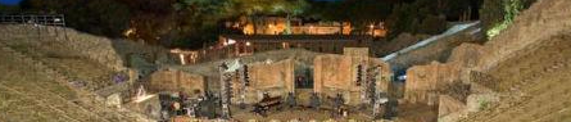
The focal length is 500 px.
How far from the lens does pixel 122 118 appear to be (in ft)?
64.8

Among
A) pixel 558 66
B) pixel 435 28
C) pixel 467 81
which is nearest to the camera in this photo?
pixel 558 66

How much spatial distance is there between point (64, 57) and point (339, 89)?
1342 cm

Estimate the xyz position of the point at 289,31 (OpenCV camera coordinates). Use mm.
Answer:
(457, -3278, 55889)

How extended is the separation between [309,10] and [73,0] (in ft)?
102

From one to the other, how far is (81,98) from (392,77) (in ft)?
51.4

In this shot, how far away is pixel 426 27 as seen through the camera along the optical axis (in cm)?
3778

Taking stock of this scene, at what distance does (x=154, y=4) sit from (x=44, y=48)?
2104 cm

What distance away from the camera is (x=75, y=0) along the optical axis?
122ft

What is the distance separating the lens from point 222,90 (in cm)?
2303

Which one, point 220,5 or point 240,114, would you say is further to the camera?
point 220,5

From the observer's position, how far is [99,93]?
20.9m

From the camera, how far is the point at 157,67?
107 feet

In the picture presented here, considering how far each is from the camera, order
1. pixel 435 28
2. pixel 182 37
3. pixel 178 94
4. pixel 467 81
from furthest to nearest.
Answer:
pixel 182 37, pixel 435 28, pixel 178 94, pixel 467 81

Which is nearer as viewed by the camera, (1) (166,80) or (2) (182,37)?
(1) (166,80)

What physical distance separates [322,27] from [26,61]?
37850 mm

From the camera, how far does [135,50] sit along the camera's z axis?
119ft

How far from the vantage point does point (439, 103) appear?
21785 millimetres

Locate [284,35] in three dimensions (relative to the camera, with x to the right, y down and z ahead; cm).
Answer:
(-9, -229, 4486)

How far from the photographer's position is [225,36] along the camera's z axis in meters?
44.3

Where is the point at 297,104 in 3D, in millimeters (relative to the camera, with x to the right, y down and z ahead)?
(589, 2180, 25053)

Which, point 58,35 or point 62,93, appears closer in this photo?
point 62,93

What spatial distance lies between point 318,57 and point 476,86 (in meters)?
8.48
